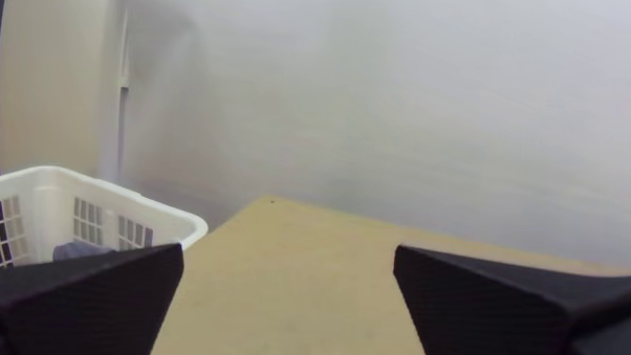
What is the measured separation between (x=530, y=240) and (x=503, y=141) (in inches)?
7.68

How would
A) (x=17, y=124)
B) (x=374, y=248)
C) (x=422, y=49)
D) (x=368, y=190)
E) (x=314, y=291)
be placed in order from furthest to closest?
(x=17, y=124), (x=368, y=190), (x=422, y=49), (x=374, y=248), (x=314, y=291)

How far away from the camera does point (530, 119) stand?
21.67 inches

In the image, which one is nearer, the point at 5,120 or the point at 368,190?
the point at 368,190

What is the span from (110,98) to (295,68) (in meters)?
0.43

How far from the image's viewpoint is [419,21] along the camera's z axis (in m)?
0.55

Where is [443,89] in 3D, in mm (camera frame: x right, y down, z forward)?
(220, -147, 576)

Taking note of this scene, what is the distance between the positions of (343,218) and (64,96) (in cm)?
70.8

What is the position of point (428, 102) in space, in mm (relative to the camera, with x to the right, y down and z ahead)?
(193, -127, 587)

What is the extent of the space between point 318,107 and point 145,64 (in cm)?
37.2

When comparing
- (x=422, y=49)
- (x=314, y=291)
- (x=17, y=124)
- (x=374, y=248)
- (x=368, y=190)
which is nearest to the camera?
(x=314, y=291)

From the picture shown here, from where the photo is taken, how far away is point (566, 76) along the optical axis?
51.2 centimetres

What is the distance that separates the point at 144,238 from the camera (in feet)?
1.71

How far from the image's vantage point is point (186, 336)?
261 millimetres

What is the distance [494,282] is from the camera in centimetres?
6.4

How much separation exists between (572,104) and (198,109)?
0.70m

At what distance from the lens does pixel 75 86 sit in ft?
2.25

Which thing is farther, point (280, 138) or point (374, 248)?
point (280, 138)

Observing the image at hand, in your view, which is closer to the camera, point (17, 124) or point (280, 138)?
point (280, 138)

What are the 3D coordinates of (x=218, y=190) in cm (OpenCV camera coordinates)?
(-19.2, 2.6, 70.2)

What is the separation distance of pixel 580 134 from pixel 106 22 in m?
0.97

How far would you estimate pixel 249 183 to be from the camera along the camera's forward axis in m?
0.69

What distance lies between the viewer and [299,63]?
604mm
